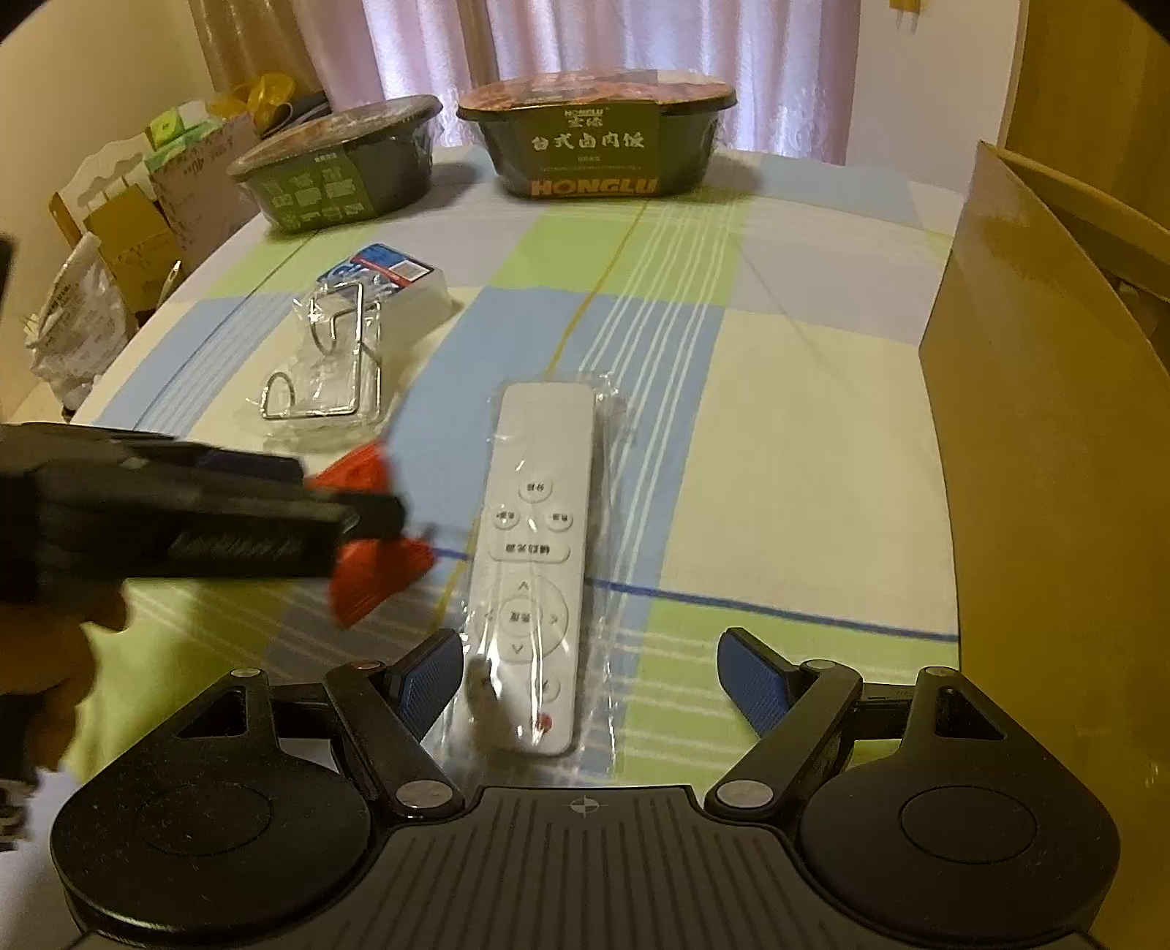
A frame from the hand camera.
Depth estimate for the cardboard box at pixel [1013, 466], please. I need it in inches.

That's 5 in.

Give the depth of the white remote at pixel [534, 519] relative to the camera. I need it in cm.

19 cm.

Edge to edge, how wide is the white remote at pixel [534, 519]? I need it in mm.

Around 39 mm across.

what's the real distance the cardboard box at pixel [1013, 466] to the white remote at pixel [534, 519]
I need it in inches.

About 7 in.

